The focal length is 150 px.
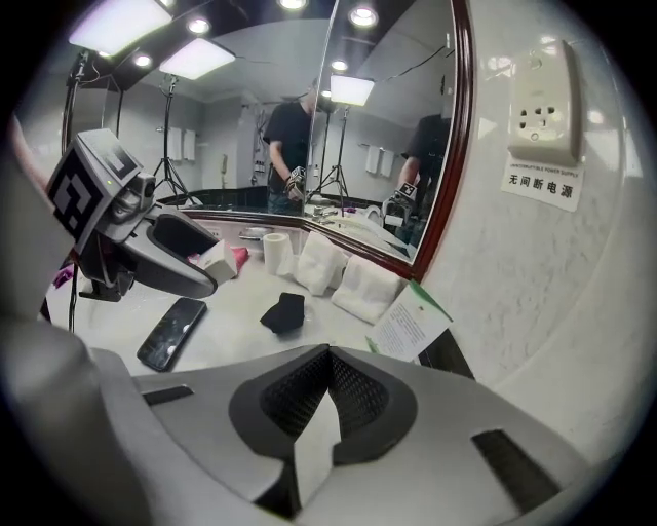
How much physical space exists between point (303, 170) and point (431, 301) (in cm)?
45.7

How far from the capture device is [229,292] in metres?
0.337

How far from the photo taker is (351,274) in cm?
34.8

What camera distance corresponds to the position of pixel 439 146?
195 mm

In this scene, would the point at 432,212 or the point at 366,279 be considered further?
the point at 366,279

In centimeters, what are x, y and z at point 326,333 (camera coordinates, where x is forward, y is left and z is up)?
(28.7, 0.6, -13.0)

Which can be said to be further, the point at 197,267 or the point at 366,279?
the point at 366,279

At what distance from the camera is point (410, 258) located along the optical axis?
29.8 cm

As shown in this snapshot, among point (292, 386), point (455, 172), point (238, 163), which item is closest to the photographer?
point (292, 386)

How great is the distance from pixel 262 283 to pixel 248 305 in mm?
85

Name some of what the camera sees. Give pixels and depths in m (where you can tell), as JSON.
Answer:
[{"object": "black phone", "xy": [172, 332]}, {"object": "soap dish", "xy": [285, 310], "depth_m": 0.274}]

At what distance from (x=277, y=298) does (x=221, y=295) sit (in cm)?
13.9

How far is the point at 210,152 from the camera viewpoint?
1.400 metres

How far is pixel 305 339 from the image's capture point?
0.877ft

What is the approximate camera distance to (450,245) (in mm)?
219

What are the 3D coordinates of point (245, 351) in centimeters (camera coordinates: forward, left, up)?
(22.4, 14.3, -14.5)

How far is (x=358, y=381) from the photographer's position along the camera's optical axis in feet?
0.235

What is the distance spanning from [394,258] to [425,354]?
0.198 m
